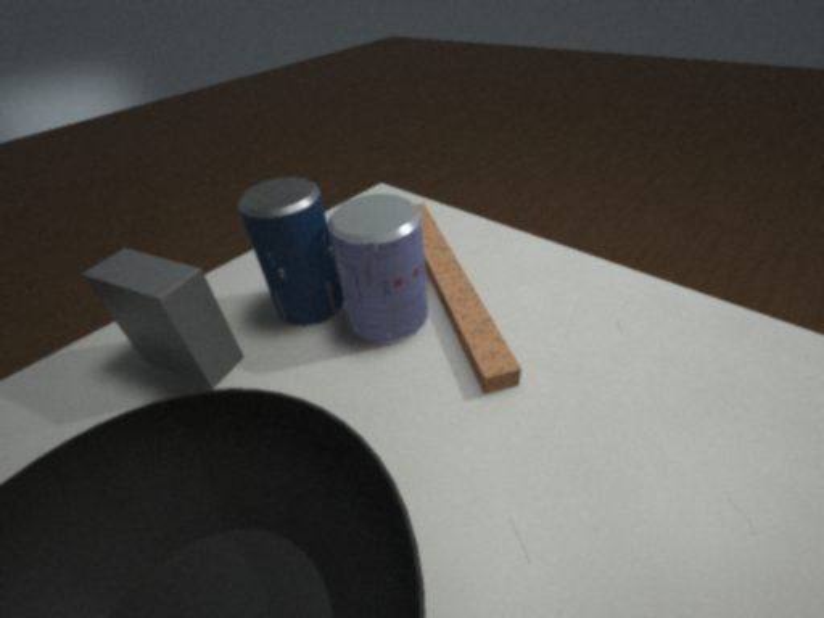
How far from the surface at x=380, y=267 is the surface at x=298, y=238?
about 7 cm
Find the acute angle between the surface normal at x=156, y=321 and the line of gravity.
about 90 deg
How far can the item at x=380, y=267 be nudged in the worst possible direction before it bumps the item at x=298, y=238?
about 1 cm
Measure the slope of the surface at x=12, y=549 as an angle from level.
about 65 deg
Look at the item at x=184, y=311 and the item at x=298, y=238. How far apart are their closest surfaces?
about 5 cm
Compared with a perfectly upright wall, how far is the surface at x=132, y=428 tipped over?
about 10 deg
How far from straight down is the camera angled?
about 49 deg
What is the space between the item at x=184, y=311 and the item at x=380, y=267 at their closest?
about 10 cm
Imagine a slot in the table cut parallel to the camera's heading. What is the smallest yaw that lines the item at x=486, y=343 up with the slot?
about 10 deg
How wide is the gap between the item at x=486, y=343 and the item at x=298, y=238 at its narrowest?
about 9 cm
